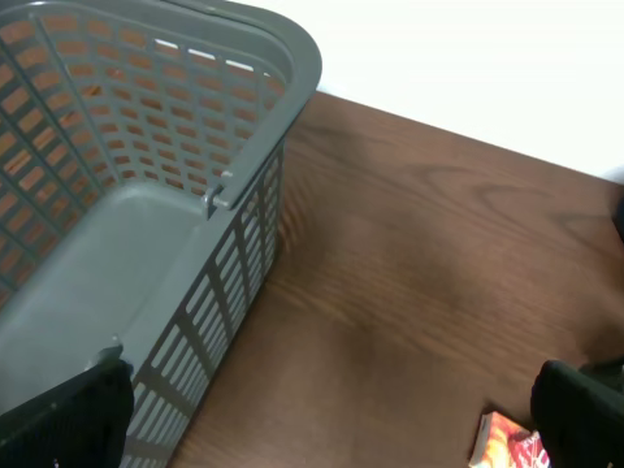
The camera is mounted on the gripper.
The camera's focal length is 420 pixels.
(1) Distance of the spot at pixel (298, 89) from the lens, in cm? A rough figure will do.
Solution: Estimated at 27 cm.
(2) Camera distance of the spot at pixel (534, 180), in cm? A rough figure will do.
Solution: 59 cm.
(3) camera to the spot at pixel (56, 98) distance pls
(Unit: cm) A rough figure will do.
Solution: Somewhere near 42 cm.
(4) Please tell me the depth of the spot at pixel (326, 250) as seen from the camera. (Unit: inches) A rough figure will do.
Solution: It's 21 in away.
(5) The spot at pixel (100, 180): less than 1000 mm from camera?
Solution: yes
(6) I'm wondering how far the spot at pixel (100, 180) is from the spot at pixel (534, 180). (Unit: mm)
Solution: Somewhere around 584 mm.
